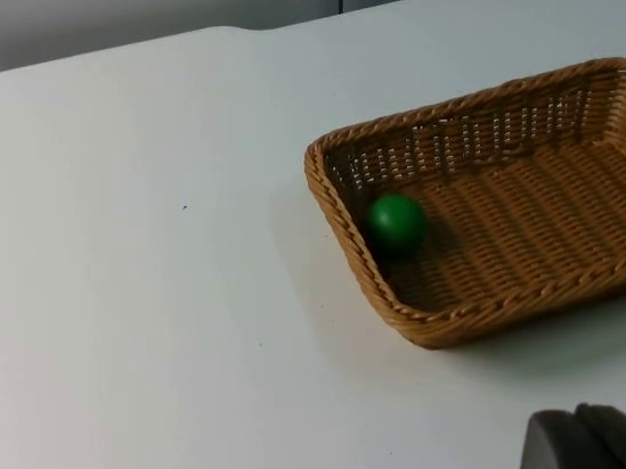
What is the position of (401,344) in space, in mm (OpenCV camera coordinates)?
(60, 75, 472)

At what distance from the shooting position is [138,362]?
472 millimetres

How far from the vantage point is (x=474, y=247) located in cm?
51.8

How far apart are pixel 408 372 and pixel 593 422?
13.84 inches

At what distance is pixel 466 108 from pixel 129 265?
28.6 cm

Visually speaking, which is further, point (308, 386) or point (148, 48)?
point (148, 48)

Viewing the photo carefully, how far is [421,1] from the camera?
0.782 m

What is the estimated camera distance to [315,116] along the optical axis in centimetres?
64.9

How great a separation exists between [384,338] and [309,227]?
120 mm

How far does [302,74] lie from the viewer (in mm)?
697

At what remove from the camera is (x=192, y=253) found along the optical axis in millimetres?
538

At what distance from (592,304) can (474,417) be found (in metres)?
0.126

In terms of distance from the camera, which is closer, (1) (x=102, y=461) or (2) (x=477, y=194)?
(1) (x=102, y=461)

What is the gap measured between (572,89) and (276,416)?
0.352 m

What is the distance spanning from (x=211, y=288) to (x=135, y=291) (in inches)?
2.21

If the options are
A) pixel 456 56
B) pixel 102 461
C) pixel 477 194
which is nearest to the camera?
pixel 102 461

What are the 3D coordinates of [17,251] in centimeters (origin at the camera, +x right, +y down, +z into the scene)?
(-22.9, 1.3, 54.8)

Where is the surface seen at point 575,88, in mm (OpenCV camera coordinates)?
(210, -117, 570)

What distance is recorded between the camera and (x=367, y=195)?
556mm

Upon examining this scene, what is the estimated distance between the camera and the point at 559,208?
54.1 cm

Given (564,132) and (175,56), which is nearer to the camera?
(564,132)

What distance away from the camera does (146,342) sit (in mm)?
483

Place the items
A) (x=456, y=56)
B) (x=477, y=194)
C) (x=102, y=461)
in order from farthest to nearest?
(x=456, y=56) → (x=477, y=194) → (x=102, y=461)
